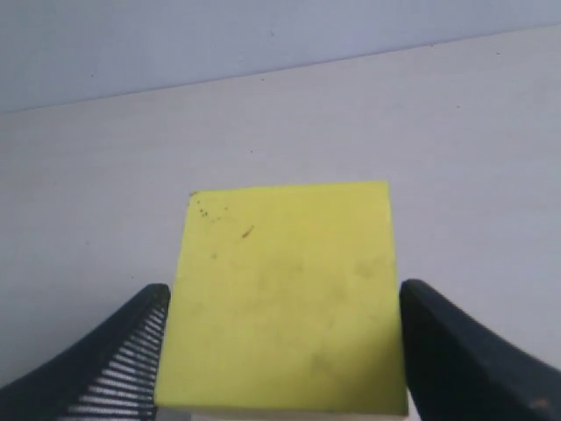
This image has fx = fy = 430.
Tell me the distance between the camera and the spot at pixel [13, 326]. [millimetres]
It's roughly 388 millimetres from the lens.
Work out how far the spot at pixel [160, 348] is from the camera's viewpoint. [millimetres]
Looks like 108 millimetres.
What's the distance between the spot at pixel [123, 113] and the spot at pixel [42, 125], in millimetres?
They're about 134 millimetres apart.
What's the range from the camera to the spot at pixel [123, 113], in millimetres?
It's roughly 553 millimetres from the lens.
